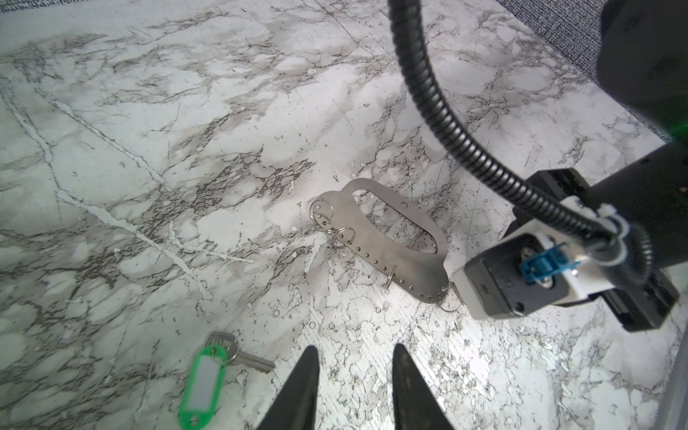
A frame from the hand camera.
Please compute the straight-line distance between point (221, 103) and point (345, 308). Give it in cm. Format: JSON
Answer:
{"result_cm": 25}
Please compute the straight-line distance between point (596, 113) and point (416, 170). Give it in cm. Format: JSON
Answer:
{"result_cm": 39}
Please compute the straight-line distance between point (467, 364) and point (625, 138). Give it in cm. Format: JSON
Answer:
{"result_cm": 48}
